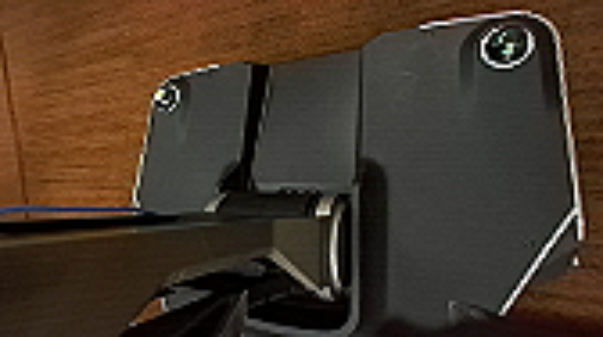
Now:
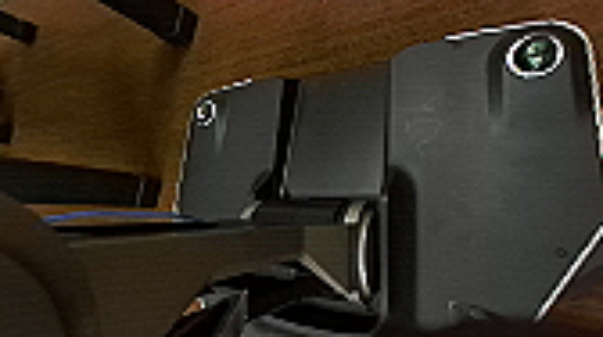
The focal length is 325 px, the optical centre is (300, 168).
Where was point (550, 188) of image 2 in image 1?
[518, 180]
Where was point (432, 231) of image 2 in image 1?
[403, 224]
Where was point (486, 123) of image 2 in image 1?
[458, 115]
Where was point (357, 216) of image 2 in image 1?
[328, 209]
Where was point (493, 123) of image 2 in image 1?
[465, 114]
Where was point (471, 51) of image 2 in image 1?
[445, 40]
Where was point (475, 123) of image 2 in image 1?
[447, 114]
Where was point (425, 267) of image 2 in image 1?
[396, 260]
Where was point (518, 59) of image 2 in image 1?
[490, 49]
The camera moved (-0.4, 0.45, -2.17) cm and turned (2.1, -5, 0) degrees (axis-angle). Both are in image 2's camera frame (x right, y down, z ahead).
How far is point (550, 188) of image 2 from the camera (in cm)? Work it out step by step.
Match in image 1: (518, 180)
Lens distortion: small
With the camera's turn undone = (518, 180) rotated by (-2.1, 5, 0) degrees = (562, 193)
Parallax in x = 562 − 550 = 12 px
Pixels from centre = 562 − 300 = 262 px
Depth = (focal length × move right − pixels from centre × move ahead) ÷ parallax = (325 × (-0.4) − 262 × (-2.17)) ÷ 12 = (-130 − (-568.54)) ÷ 12 = 438.54 ÷ 12 = 36.5 cm
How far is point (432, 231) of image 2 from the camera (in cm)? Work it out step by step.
Match in image 1: (403, 224)
Lens distortion: small
With the camera's turn undone = (403, 224) rotated by (-2.1, 5, 0) degrees = (436, 238)
Parallax in y = 238 − 231 = 7 px, too small to triangulate
Estimated depth ≈ 40.0 cm
